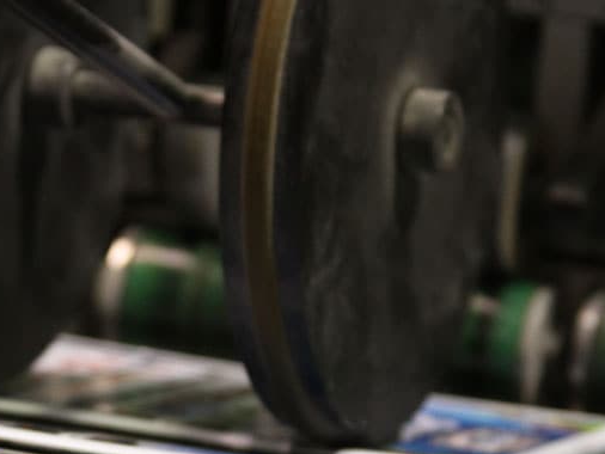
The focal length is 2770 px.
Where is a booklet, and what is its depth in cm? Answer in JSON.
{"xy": [31, 441], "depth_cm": 74.8}
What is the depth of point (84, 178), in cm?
81.6
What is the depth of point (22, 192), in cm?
79.4
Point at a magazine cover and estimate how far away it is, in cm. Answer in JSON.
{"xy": [185, 405], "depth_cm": 81.6}
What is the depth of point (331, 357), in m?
0.732
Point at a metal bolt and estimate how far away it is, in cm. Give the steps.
Position in the image: (432, 130)
Edge pixels: (432, 89), (432, 171)
Span in pixels = 171 − 89 = 82 px
Real span ≈ 2.2 cm
Depth = focal length × real span / span in pixels = 2770 × 2.2 / 82 = 74.3 cm
